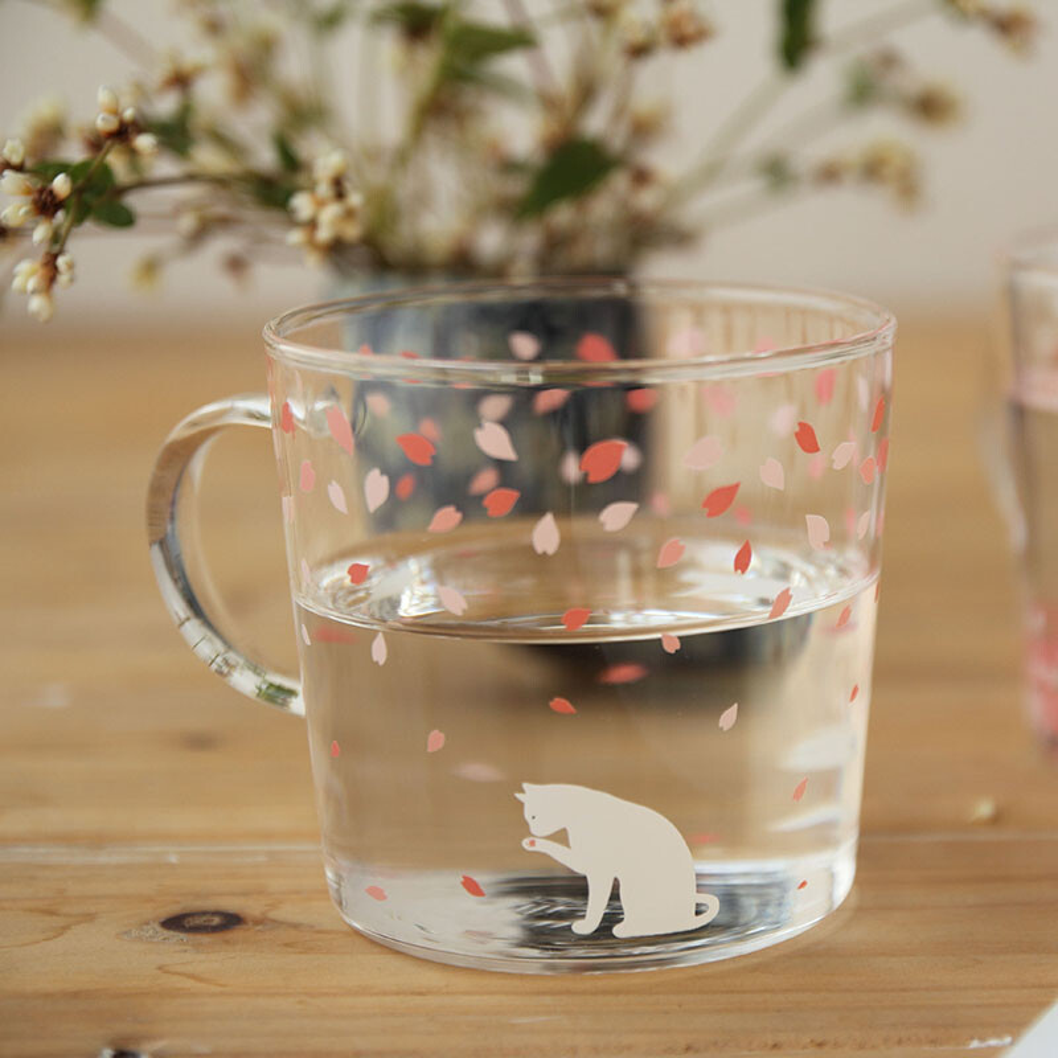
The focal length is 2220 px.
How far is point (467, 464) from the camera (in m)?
0.309
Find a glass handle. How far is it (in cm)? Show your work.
Location: (173, 549)
Endpoints: (184, 419), (237, 689)
Span in the image = √((237 - 184)² + (689 - 419)²) = 275 px
True span ≈ 4.2 cm
Depth = focal length × true span / span in the image = 2220 × 4.2 / 275 = 33.9 cm
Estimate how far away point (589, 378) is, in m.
0.294
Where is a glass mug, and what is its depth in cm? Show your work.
Location: (571, 607)
Endpoints: (513, 284), (635, 967)
Span in the image = √((635 - 513)² + (967 - 284)²) = 694 px
True span ≈ 9.6 cm
Depth = focal length × true span / span in the image = 2220 × 9.6 / 694 = 30.7 cm
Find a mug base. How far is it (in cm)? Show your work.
Location: (557, 905)
Endpoints: (355, 929), (847, 893)
Span in the image = √((847 - 355)² + (929 - 893)²) = 493 px
True span ≈ 6.9 cm
Depth = focal length × true span / span in the image = 2220 × 6.9 / 493 = 31.1 cm
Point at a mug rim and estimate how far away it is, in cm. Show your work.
Location: (579, 370)
Endpoints: (262, 333), (892, 328)
Span in the image = √((892 - 262)² + (333 - 328)²) = 630 px
True span ≈ 8.7 cm
Depth = focal length × true span / span in the image = 2220 × 8.7 / 630 = 30.7 cm
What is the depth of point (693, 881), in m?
0.305
